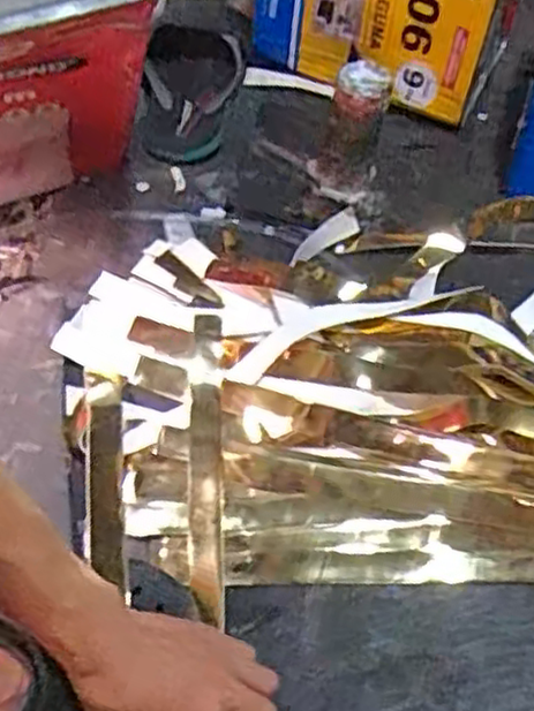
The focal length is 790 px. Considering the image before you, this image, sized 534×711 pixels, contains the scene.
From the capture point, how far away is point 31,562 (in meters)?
0.453

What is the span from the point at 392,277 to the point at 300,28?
307 mm

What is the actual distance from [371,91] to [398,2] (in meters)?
0.193

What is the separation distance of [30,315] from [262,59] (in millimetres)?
420

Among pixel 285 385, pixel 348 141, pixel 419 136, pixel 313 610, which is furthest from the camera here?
pixel 419 136

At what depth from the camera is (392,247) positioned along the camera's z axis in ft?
2.565

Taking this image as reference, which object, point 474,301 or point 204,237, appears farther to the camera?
point 204,237

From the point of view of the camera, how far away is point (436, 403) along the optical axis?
0.634 m

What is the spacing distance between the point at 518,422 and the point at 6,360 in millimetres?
425

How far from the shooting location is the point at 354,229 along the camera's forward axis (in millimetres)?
780

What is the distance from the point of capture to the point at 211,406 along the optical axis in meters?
0.671

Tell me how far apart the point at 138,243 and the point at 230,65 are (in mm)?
273

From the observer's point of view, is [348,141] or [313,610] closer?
[313,610]

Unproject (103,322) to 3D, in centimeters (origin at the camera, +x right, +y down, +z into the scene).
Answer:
(-14.1, -2.8, 72.5)

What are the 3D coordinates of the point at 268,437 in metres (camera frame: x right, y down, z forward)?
(0.002, 0.067, 0.652)

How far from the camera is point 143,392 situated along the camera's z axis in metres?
0.692

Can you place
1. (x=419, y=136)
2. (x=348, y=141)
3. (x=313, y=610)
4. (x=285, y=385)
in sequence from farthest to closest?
(x=419, y=136)
(x=348, y=141)
(x=285, y=385)
(x=313, y=610)

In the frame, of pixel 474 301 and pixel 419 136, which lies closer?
pixel 474 301

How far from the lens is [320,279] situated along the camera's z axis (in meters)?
0.711

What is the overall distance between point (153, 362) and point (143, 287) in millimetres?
80

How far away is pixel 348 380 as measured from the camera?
64.8cm

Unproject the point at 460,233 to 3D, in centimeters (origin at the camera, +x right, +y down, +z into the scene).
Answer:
(20.1, -12.6, 80.9)

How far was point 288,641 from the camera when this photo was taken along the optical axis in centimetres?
58.6
